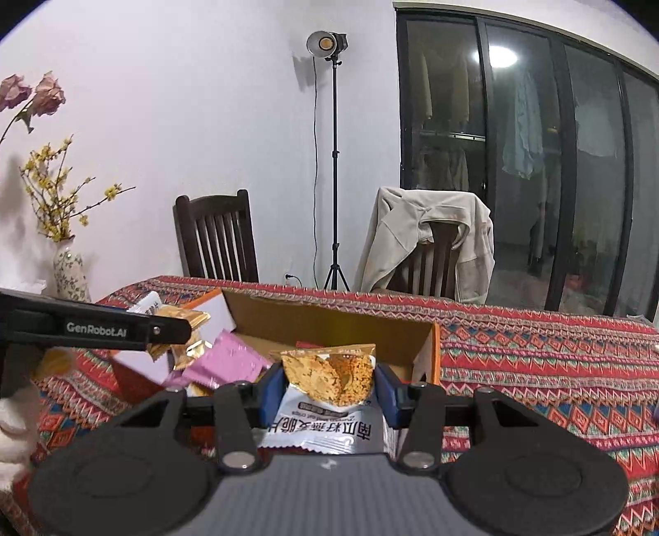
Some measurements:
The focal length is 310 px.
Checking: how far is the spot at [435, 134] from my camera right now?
about 1800 millimetres
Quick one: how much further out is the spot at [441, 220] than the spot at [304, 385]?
about 1035 millimetres
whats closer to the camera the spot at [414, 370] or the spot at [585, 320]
the spot at [414, 370]
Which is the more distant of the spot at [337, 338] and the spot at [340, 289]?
the spot at [340, 289]
